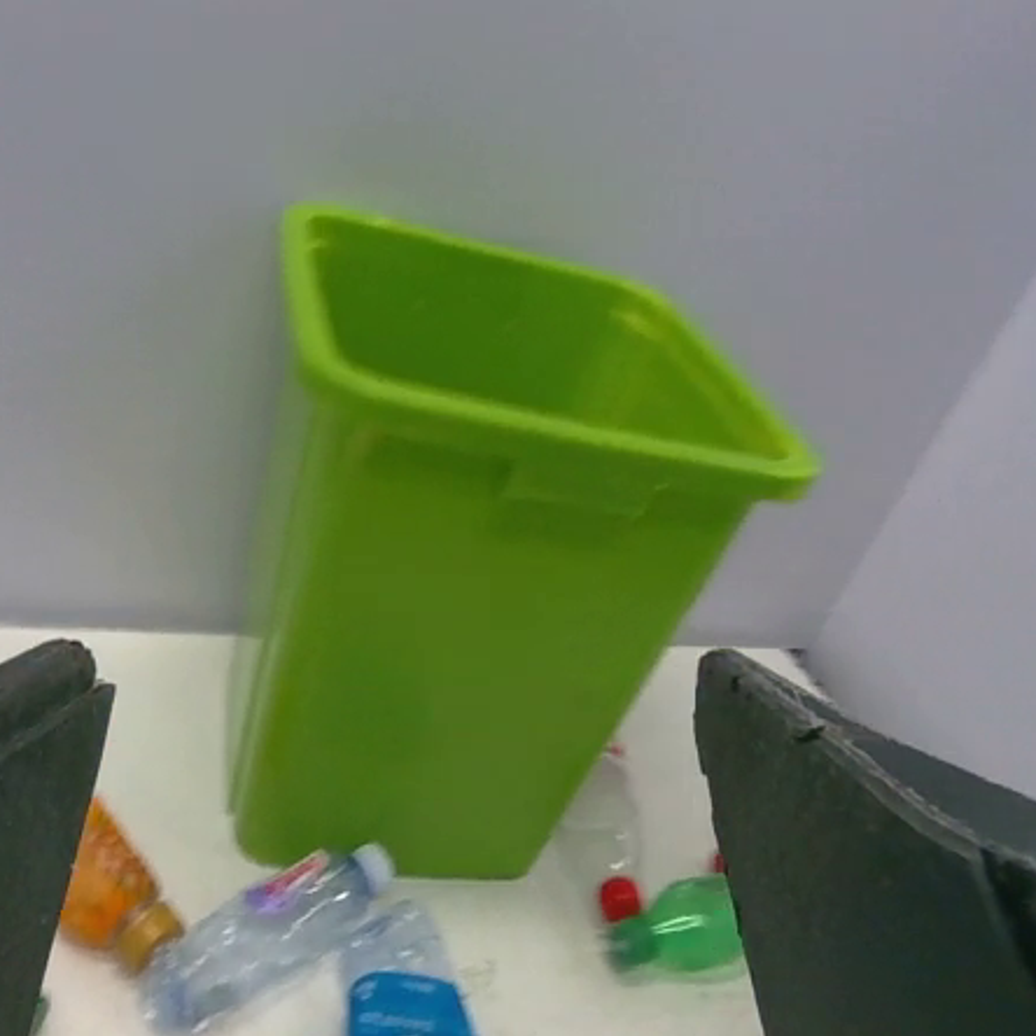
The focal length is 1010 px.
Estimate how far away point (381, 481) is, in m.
0.51
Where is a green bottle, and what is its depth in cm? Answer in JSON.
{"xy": [684, 939], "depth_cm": 69.7}
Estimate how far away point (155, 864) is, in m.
0.67
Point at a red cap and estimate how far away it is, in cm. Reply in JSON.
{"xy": [617, 892], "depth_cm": 71.2}
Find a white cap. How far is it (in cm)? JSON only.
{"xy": [369, 852], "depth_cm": 67.5}
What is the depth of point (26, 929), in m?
0.12
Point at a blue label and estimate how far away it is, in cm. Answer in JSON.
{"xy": [409, 1020], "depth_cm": 58.4}
